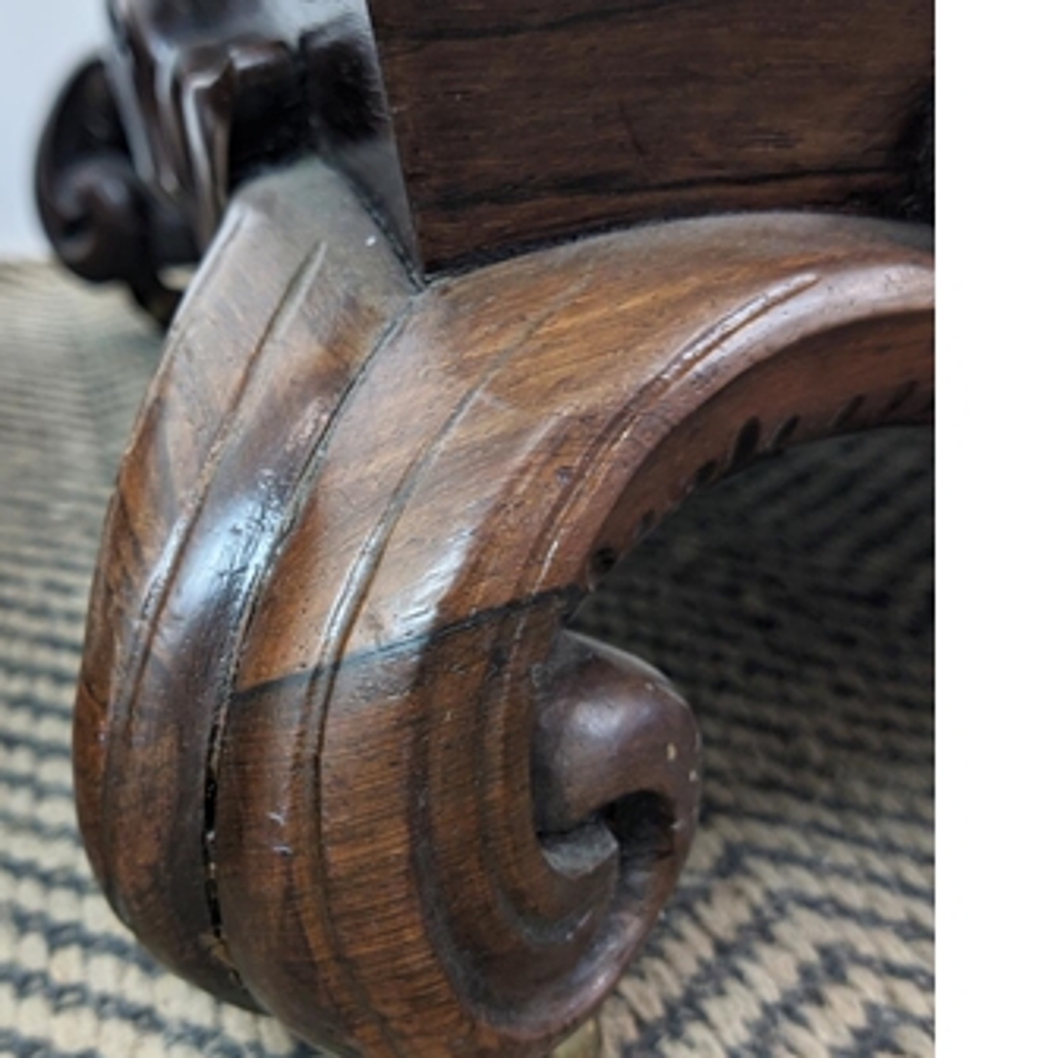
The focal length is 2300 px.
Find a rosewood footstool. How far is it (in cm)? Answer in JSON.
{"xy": [473, 335], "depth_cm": 29.6}
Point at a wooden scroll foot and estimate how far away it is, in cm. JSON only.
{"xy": [436, 602], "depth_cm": 28.0}
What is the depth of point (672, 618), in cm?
47.7
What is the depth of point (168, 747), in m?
0.298
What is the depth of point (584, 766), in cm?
29.6
